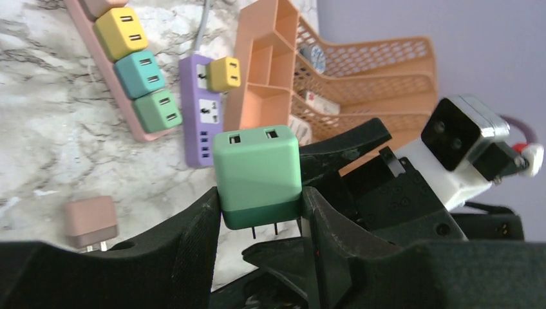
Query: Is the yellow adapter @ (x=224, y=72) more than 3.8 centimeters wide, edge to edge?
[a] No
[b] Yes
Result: [b]
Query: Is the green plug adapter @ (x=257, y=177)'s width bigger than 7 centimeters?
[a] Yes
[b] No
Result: [b]
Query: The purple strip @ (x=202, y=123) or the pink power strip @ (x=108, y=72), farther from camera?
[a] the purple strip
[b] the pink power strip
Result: [a]
